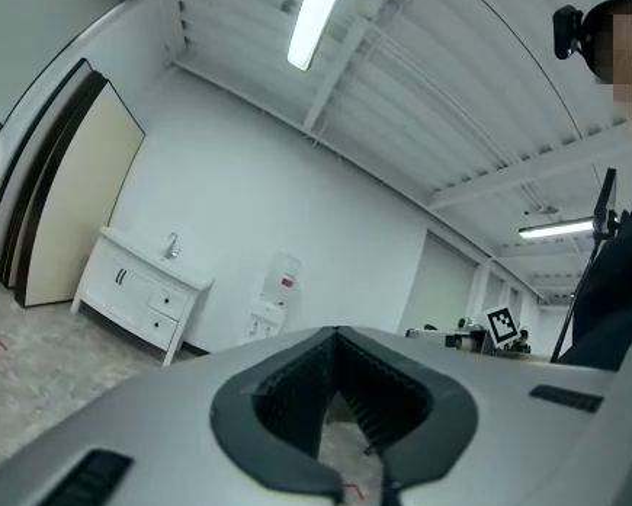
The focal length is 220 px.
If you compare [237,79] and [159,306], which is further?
[237,79]

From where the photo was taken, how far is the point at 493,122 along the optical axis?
132.8cm

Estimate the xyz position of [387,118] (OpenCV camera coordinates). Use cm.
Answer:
(71.4, -136.4, 189.5)

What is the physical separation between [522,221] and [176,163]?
4486 mm

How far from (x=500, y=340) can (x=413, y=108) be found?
6.843ft

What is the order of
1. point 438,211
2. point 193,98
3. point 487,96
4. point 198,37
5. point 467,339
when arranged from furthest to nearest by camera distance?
point 438,211 → point 193,98 → point 198,37 → point 487,96 → point 467,339

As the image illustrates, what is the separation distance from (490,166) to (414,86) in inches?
47.91

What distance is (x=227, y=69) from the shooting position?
202.5 centimetres

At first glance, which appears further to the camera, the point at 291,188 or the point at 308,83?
the point at 291,188

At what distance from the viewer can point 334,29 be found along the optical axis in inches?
47.15

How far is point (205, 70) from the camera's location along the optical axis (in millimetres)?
1965

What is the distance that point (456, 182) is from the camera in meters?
2.31

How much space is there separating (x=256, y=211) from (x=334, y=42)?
1805 mm

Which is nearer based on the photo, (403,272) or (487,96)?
(487,96)

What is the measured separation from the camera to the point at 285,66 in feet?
5.70

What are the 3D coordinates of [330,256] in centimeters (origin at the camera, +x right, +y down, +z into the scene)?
(16.8, 4.5, 256.1)

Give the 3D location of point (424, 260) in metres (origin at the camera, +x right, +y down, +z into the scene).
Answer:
(1.641, 0.151, 3.091)

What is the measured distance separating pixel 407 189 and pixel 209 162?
8.127ft

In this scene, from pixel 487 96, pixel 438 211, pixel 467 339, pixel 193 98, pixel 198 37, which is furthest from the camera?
pixel 438 211

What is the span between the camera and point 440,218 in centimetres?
289.5

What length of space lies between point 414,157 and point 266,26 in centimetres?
209.4

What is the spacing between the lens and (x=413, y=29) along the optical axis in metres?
0.96

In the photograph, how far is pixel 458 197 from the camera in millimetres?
2273
